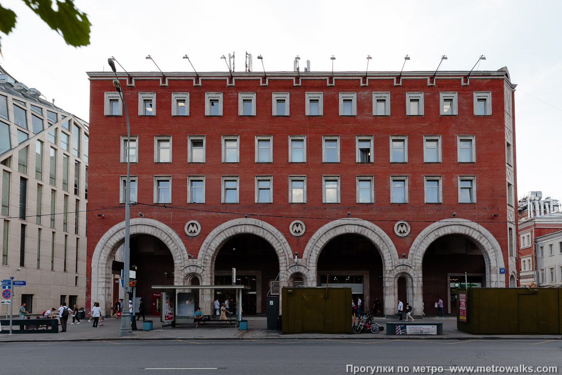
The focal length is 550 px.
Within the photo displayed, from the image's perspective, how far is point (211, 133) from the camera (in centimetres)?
3997

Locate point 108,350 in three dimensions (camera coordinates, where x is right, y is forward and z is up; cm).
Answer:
(-639, 2056, -606)

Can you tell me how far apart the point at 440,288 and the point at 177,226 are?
68.5 feet

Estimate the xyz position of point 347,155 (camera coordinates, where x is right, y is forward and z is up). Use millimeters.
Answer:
(4780, 39688, 2264)

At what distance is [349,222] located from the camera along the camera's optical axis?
38.6 m

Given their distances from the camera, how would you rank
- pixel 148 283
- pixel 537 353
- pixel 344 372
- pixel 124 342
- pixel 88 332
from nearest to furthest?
1. pixel 344 372
2. pixel 537 353
3. pixel 124 342
4. pixel 88 332
5. pixel 148 283

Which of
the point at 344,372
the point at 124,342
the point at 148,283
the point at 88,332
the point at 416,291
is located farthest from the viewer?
the point at 148,283

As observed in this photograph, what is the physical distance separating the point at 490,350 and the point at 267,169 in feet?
74.6

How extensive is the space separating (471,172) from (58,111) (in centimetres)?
4299

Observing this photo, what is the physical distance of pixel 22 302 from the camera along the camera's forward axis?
5084 centimetres

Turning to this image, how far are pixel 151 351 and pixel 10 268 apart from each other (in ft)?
110

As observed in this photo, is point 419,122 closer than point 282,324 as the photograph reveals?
No

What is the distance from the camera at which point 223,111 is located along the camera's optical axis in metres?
40.1

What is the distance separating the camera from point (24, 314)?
3572cm

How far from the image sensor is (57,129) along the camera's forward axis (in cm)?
5872

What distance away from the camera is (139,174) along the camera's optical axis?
39.4 m

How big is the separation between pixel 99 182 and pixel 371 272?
71.4 feet

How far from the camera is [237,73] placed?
4012 centimetres

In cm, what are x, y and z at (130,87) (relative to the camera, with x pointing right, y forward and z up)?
(-1087, 4012, 721)

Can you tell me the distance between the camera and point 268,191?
39594 millimetres

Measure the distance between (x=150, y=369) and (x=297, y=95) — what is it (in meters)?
27.9

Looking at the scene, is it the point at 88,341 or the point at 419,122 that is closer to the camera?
the point at 88,341

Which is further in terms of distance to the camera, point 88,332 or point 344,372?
point 88,332
